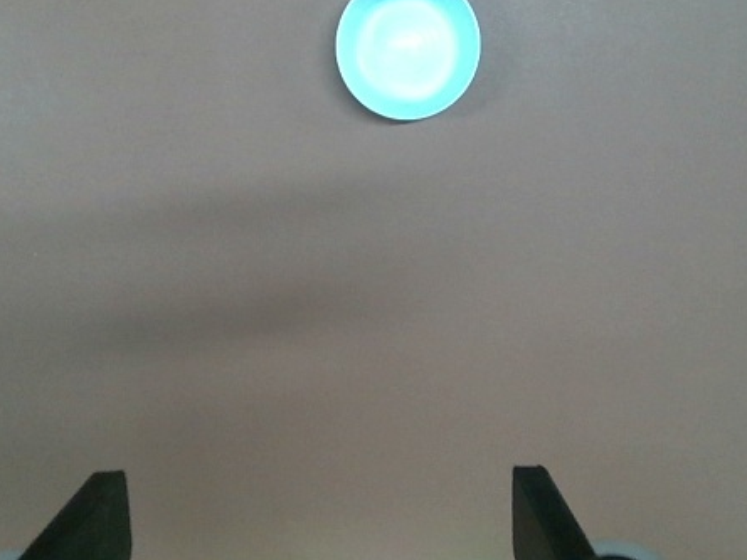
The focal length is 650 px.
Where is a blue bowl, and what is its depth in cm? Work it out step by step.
Location: (406, 29)
Edges: (337, 45), (480, 45)
Size in pixels = 480 − 337 = 143 px
True size ≈ 12.2 cm
Distance from the camera = focal length × true size ÷ size in pixels = 650 × 12.2 ÷ 143 = 55.5 cm
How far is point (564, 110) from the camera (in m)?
0.587
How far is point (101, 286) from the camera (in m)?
0.639
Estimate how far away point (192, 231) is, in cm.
62.3
